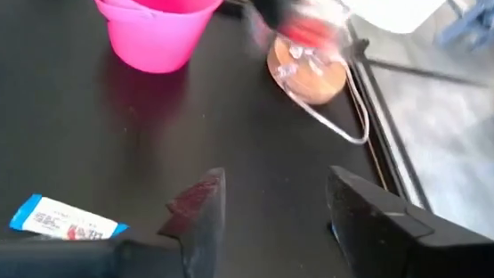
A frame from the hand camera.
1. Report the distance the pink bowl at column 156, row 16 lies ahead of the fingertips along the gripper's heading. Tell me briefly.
Looks like 22.4 centimetres.
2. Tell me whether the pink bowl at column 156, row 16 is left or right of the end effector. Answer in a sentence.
I'd say left.
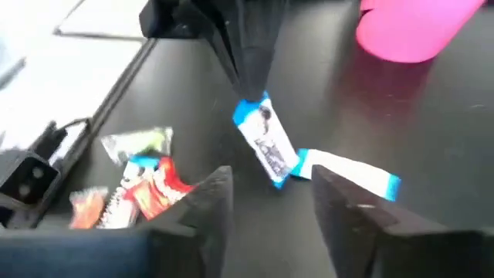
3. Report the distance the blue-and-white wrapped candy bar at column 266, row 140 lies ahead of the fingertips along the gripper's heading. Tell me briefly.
Looks like 7.2 centimetres.
